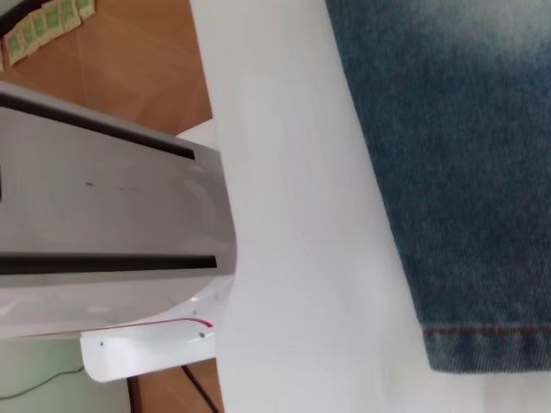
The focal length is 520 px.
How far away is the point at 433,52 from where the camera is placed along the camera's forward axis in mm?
221

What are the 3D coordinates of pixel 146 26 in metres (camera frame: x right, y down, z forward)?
(-0.340, -0.459, 1.328)

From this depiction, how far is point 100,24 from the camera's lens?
140.9 centimetres

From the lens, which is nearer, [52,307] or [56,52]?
[52,307]

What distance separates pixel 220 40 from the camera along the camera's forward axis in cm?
27.4

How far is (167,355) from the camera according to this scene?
908 millimetres

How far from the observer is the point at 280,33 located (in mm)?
257

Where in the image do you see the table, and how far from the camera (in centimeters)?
[301,259], 24.1 centimeters

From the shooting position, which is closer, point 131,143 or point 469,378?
point 469,378

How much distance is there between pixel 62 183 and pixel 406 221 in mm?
371

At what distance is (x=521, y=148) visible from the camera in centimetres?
20.2

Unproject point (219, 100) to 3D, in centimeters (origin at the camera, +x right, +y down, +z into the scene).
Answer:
(-3.2, -5.6, 27.1)

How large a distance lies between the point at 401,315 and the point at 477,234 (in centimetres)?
4.5

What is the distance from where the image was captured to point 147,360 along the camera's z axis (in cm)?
92.9

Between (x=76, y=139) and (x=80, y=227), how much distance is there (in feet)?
0.304

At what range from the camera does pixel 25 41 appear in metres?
1.561

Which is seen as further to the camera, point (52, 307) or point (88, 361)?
point (88, 361)

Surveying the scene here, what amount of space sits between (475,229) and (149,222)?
430 mm
